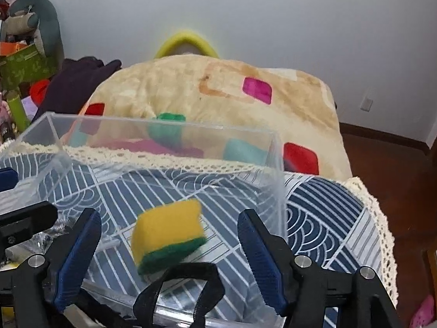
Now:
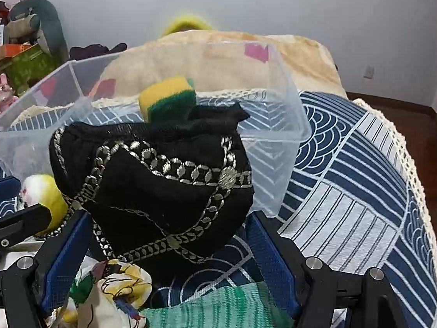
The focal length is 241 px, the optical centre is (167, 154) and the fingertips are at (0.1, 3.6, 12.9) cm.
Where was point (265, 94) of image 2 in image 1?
[258, 174]
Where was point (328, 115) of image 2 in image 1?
[319, 225]
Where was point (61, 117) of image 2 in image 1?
[40, 170]
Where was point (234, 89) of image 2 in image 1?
[225, 161]
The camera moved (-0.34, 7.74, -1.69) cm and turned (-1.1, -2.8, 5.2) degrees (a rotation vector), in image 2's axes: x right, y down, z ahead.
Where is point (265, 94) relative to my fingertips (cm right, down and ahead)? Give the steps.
Same point in image 1: (258, 174)
Lens distortion: too large to triangulate
Depth by eye ≈ 25.3 cm
Right of the camera ≈ 11.1 cm
Down from the camera ≈ -6.8 cm
From the fingertips = (right, down, depth) - fingertips = (11.1, -6.8, 25.3) - (0.1, 3.6, 12.9) = (11.0, -10.4, 12.4) cm
Between the fingers? no
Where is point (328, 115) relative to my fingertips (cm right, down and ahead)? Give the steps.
Same point in image 1: (319, 225)
Lens distortion: too large to triangulate
Depth by eye ≈ 18.1 cm
Right of the camera ≈ 14.5 cm
Down from the camera ≈ -3.6 cm
From the fingertips = (right, down, depth) - fingertips = (14.5, -3.6, 18.1) - (0.1, 3.6, 12.9) = (14.4, -7.2, 5.2) cm
Between the fingers? no
